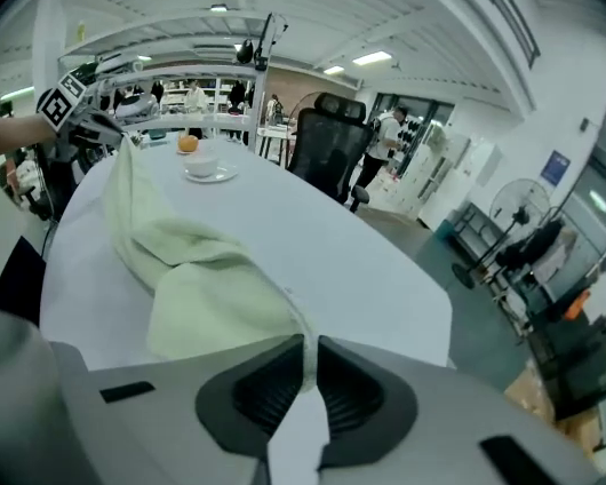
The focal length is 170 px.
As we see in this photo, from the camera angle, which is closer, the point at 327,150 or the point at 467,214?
the point at 327,150

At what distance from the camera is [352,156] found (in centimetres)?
108.9

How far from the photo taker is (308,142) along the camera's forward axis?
1111mm

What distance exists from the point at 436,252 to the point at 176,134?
4095mm

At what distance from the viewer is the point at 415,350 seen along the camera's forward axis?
0.202 metres

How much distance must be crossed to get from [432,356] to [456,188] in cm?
296.8

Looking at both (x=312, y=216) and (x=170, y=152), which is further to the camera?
(x=170, y=152)

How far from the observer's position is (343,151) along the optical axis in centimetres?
109.2

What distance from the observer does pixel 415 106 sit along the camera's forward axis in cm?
328.3

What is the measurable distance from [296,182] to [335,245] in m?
0.285

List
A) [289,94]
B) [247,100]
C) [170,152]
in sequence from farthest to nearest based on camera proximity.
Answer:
[289,94] > [247,100] > [170,152]

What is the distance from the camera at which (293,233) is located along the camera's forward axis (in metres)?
0.339

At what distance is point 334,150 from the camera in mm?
1102

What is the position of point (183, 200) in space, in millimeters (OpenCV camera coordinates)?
(-272, -98, 349)

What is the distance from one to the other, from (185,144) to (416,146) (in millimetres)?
4633

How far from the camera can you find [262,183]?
476 millimetres

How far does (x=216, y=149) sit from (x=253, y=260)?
63.6cm

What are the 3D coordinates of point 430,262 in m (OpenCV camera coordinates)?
(1.516, 0.220, 1.750)

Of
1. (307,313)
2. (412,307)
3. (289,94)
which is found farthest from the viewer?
(289,94)

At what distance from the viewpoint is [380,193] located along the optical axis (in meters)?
3.577

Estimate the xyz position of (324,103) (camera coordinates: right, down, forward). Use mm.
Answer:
(133, -943, 997)

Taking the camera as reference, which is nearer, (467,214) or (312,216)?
(312,216)

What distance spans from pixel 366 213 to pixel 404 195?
4.314 ft
